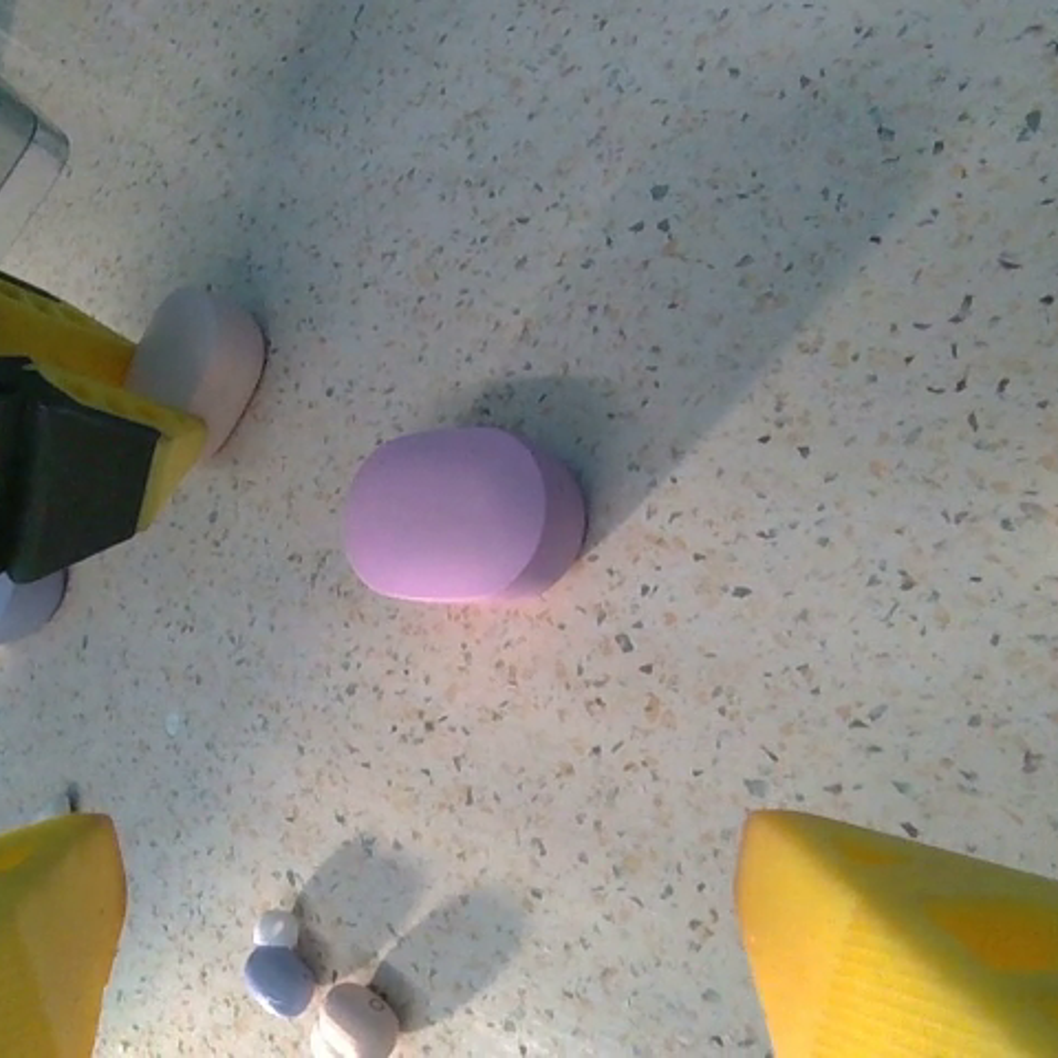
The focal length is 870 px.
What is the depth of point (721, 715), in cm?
17.8
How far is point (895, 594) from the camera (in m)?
0.161
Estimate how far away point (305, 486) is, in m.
0.265
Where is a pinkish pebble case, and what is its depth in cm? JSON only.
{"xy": [463, 516], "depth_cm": 19.4}
